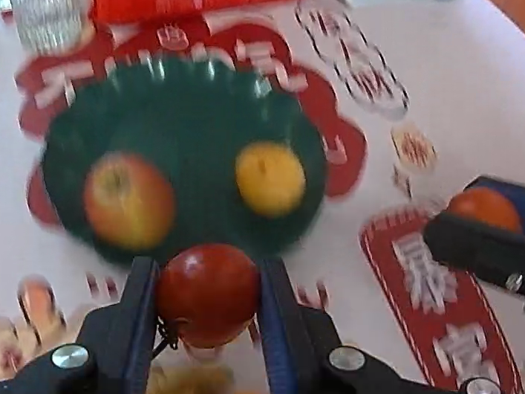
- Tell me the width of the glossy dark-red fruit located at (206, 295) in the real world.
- About 2.7 centimetres
